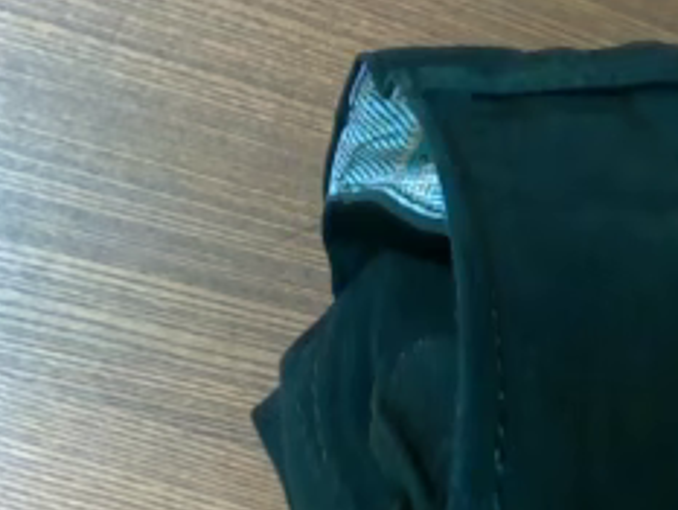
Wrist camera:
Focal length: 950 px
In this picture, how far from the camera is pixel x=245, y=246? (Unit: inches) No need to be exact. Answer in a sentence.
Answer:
In this image, the depth of pixel x=245, y=246 is roughly 12 inches.
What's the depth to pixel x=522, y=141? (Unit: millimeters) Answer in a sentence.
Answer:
Along the camera's viewing axis, pixel x=522, y=141 is 235 millimeters out.
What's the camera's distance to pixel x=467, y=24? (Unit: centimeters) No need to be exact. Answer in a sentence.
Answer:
In camera coordinates, pixel x=467, y=24 has a depth of 32 centimeters.
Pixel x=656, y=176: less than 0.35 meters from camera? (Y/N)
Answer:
Y
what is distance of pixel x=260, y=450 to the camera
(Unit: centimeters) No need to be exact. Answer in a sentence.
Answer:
The camera sees pixel x=260, y=450 at a depth of 29 centimeters.
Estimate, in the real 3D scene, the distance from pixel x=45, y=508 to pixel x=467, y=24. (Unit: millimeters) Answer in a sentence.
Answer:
Pixel x=45, y=508 and pixel x=467, y=24 sit about 200 millimeters from each other.
